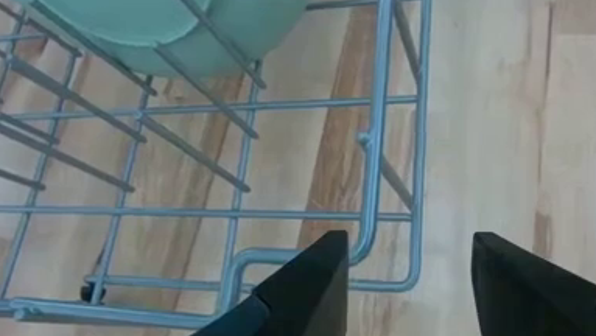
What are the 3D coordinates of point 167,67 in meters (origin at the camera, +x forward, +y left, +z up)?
(0.281, 0.069, 0.054)

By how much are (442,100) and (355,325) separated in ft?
0.476

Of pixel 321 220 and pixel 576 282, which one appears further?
pixel 321 220

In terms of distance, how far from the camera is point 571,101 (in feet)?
0.902

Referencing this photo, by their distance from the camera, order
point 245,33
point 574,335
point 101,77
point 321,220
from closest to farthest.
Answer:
point 574,335, point 245,33, point 321,220, point 101,77

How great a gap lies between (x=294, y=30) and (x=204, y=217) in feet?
0.474

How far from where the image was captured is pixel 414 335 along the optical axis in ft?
0.884

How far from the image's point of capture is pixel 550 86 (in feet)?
0.927

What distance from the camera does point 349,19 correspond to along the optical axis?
349 millimetres

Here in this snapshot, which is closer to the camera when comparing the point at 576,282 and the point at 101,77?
the point at 576,282

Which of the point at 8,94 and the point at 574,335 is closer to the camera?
the point at 574,335

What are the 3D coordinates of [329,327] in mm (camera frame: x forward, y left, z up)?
(81, -5, -26)

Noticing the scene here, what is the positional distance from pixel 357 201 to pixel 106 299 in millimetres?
178

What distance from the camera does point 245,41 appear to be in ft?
0.845

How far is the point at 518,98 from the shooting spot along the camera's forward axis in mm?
287

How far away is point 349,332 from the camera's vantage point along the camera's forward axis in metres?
0.283

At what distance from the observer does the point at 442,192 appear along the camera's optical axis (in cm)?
28.8

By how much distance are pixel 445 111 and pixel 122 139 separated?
9.18 inches

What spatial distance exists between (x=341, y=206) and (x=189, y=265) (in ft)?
0.351

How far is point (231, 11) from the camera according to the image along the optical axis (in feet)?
0.797

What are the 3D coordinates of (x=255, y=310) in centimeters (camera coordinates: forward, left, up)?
(7.1, 0.6, -2.0)

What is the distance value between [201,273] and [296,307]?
0.883ft

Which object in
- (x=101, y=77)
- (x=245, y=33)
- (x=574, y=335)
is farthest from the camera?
(x=101, y=77)
